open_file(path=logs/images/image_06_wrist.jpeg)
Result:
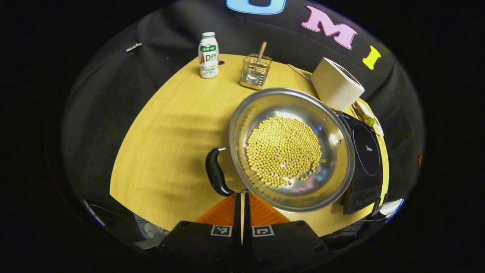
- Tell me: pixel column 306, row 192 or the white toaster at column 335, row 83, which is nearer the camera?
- Pixel column 306, row 192
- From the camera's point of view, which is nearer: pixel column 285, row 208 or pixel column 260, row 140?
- Pixel column 285, row 208
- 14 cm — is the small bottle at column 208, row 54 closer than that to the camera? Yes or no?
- No
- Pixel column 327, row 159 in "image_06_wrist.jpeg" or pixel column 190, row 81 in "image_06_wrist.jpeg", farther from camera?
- Pixel column 190, row 81 in "image_06_wrist.jpeg"
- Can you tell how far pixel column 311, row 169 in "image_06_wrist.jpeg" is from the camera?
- Approximately 23 cm
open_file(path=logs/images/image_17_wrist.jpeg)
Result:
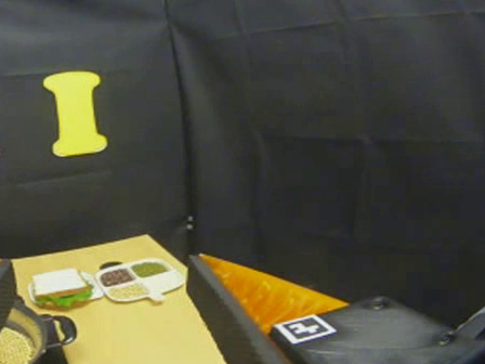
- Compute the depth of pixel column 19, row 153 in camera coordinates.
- Approximately 71 cm
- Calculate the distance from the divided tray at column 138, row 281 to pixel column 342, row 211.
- Approximately 56 cm
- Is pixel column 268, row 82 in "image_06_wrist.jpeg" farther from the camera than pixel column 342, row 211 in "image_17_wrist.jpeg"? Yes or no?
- No
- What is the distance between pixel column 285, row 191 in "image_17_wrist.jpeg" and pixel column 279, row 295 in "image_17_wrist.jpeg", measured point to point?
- Approximately 84 cm
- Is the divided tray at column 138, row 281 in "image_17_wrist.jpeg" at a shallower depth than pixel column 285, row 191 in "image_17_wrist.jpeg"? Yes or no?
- Yes
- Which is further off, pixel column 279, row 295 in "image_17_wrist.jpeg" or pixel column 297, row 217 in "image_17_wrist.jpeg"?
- Pixel column 297, row 217 in "image_17_wrist.jpeg"
